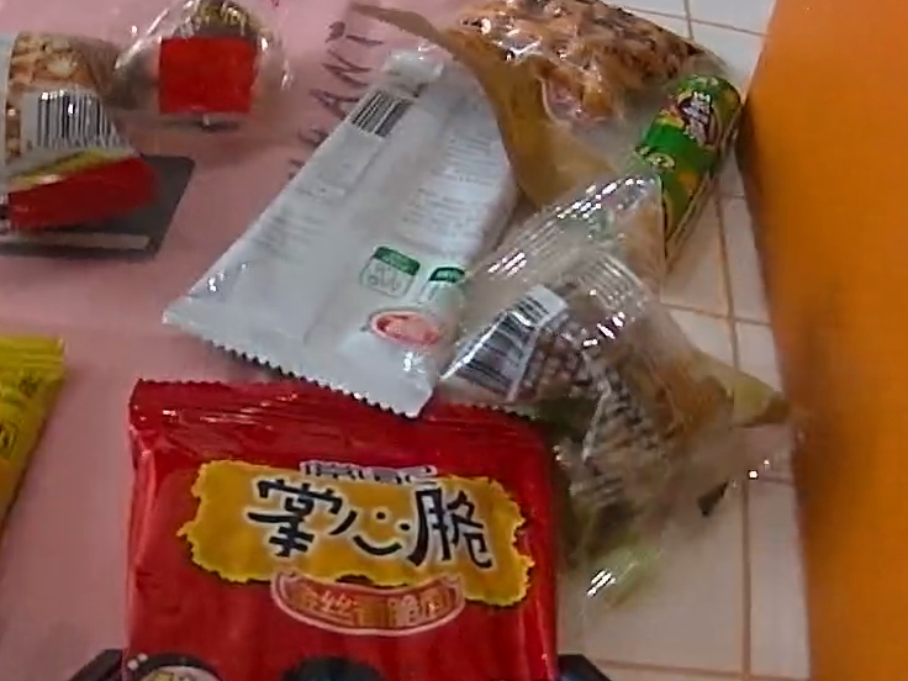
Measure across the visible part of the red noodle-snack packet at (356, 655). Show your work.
Physical size ≈ 6.5 cm
Endpoints: (125, 655), (555, 655)
Size in pixels = 555 - 125 = 430 px
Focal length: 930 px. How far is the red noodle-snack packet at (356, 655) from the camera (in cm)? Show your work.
Depth = focal length × physical size / size in pixels = 930 × 6.5 / 430 = 14.1 cm
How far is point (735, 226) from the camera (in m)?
0.246
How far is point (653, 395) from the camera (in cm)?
17.9
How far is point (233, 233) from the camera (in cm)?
24.7
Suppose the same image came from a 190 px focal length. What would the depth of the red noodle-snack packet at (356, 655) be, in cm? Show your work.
Depth = focal length × physical size / size in pixels = 190 × 6.5 / 430 = 2.9 cm
